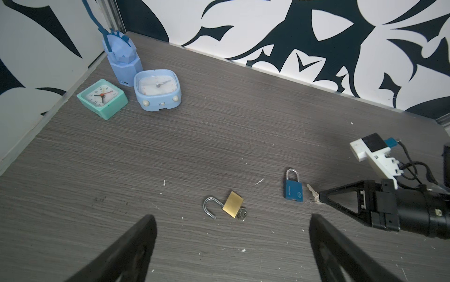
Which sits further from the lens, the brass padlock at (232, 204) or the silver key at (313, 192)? the silver key
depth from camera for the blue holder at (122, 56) 317 millimetres
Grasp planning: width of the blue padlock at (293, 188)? 41 millimetres
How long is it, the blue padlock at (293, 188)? 67 millimetres
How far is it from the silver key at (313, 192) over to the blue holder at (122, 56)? 478 millimetres
